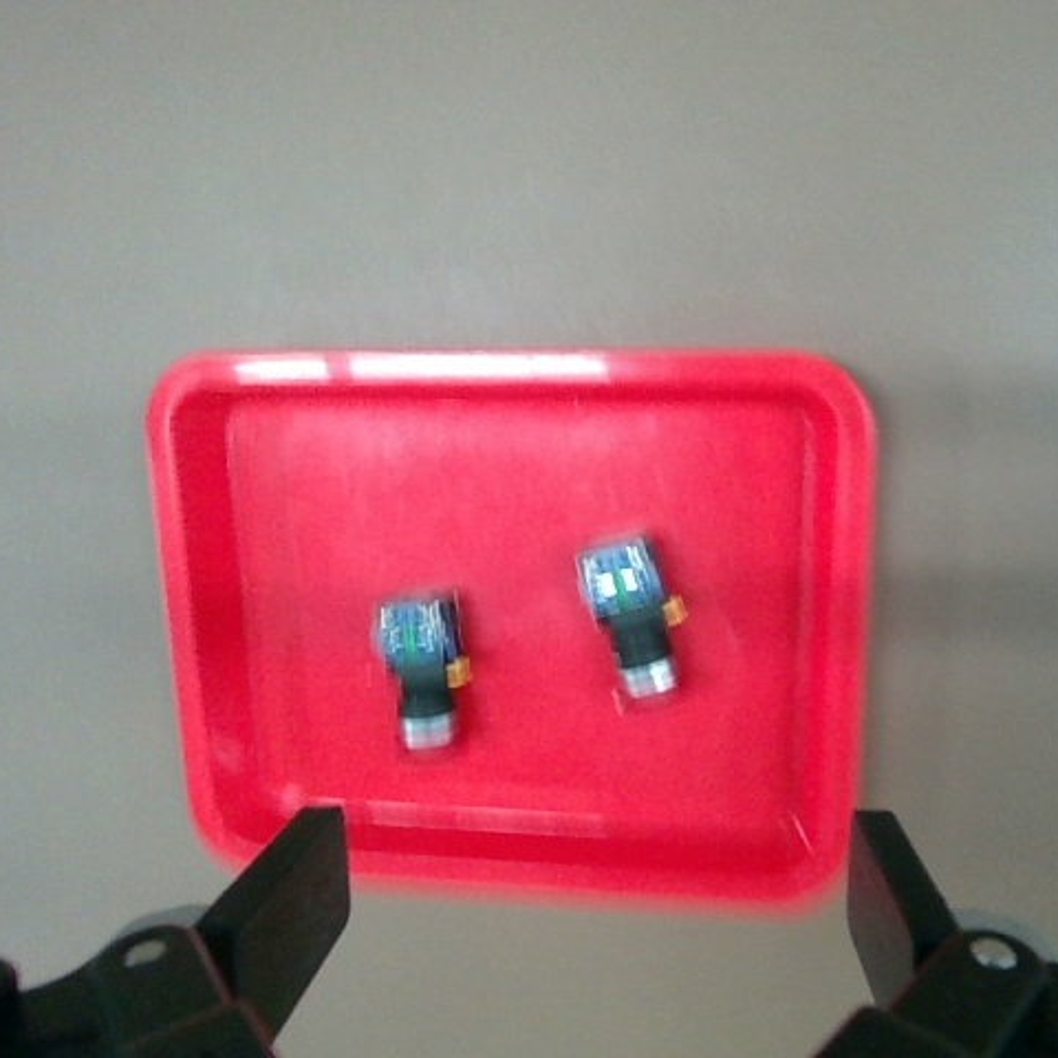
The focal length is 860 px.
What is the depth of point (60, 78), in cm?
39.6
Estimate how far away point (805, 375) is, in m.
0.363
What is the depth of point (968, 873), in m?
0.434
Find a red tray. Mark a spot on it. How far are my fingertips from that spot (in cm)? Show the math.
Where the fingertips would meet: pixel (599, 861), depth ≈ 16.4 cm
Red tray: pixel (514, 395), depth ≈ 40.2 cm
Ahead = object depth - fingertip depth = 40.2 - 16.4 = 23.8 cm
Right of the fingertips ≈ -5.5 cm
Down from the fingertips ≈ -12.9 cm
Straight-line distance = sqrt(ahead^2 + right^2 + down^2) = sqrt(23.8^2 + (-5.5)^2 + (-12.9)^2) = 27.6 cm
